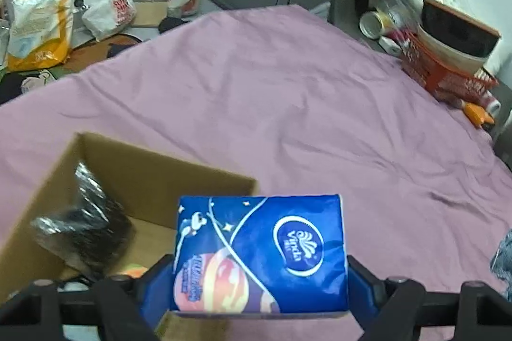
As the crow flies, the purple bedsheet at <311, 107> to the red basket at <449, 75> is 29 centimetres.
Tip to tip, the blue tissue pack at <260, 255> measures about 6 centimetres.
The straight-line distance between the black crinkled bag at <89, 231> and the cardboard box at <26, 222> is 5 centimetres.
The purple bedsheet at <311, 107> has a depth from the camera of 47 centimetres.
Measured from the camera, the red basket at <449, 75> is 55 centimetres away.
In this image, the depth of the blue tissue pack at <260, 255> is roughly 13 centimetres.
